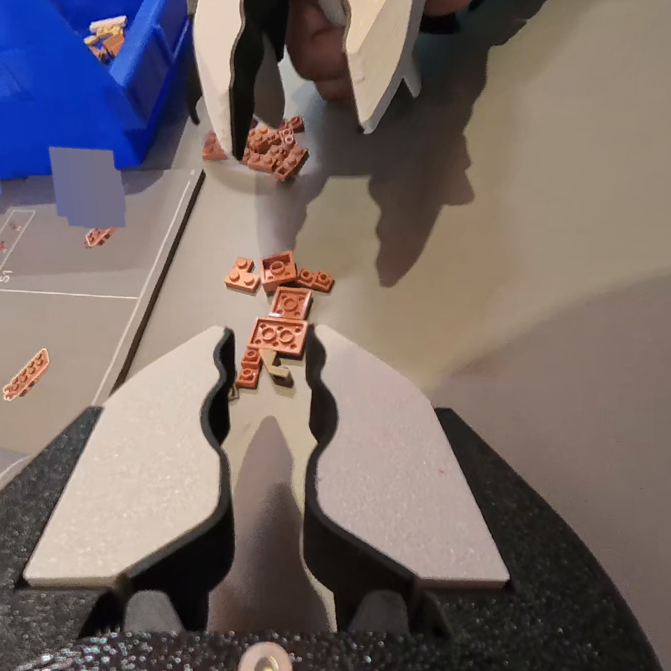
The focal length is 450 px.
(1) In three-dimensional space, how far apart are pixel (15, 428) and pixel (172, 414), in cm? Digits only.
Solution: 14.2
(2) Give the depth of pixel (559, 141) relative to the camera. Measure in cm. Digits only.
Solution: 23.9
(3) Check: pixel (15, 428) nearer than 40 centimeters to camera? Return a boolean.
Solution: true
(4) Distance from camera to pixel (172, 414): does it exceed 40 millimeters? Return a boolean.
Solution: true
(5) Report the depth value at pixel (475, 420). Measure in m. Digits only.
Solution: 0.167
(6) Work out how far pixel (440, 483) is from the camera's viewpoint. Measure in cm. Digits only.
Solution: 7.8
